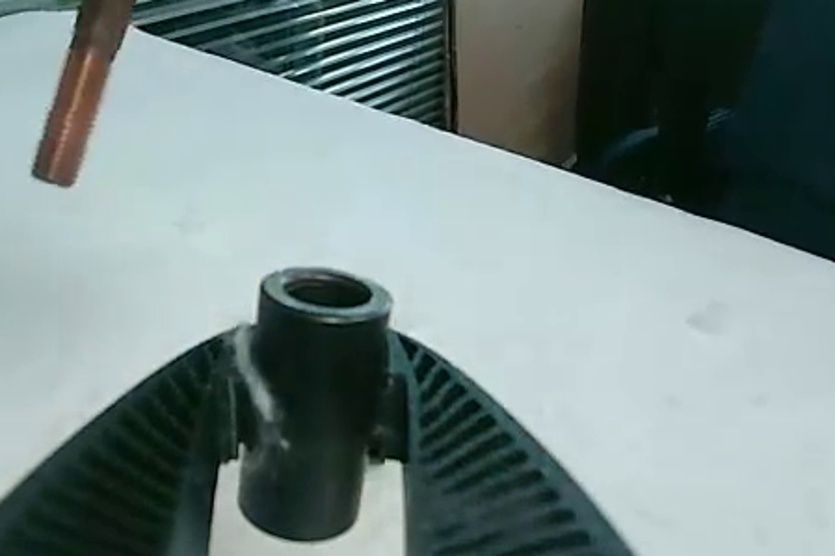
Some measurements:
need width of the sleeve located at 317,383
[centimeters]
2.0 centimeters

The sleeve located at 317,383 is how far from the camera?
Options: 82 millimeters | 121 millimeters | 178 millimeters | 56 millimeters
121 millimeters

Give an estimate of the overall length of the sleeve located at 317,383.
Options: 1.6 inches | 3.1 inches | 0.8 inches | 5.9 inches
1.6 inches

